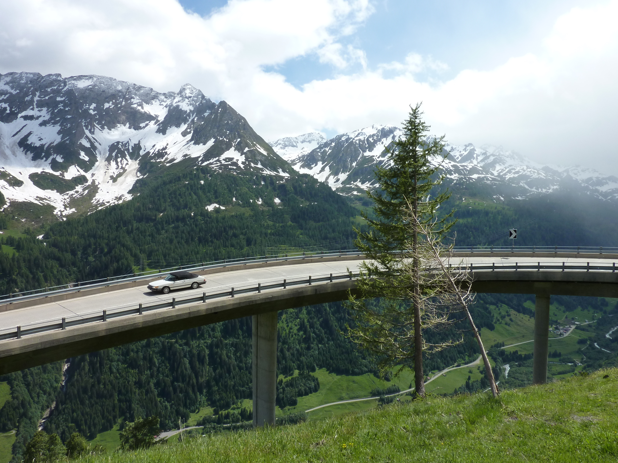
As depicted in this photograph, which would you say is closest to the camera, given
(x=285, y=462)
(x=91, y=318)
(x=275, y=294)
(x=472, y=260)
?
(x=285, y=462)

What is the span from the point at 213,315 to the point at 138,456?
51.9 feet

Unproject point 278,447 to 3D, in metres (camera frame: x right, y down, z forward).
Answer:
(-0.82, 5.73, 9.09)

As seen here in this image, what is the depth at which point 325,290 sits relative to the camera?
27.3 m

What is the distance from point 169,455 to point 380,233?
1760 cm

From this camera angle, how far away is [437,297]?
15234 mm

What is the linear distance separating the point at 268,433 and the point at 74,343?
46.5 ft

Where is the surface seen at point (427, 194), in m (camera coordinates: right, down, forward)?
(7.59, -2.37, 21.94)

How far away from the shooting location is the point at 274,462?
316 inches

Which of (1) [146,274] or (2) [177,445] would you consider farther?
(1) [146,274]

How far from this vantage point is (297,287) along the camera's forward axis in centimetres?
2650

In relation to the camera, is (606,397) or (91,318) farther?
(91,318)

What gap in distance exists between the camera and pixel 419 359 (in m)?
20.2

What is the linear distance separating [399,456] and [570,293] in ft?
102

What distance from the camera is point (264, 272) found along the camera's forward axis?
34.0 meters

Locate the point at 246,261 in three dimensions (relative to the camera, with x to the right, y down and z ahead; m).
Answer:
(-6.68, 3.23, 36.78)

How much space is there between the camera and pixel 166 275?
3016cm

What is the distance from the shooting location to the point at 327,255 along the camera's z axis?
40.3 meters

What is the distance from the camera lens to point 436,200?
20.4 meters

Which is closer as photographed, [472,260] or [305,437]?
[305,437]

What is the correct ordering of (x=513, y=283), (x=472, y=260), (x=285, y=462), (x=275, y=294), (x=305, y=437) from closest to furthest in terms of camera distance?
(x=285, y=462)
(x=305, y=437)
(x=275, y=294)
(x=513, y=283)
(x=472, y=260)

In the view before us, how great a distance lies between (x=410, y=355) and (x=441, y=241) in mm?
7138

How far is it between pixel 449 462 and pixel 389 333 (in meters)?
13.8
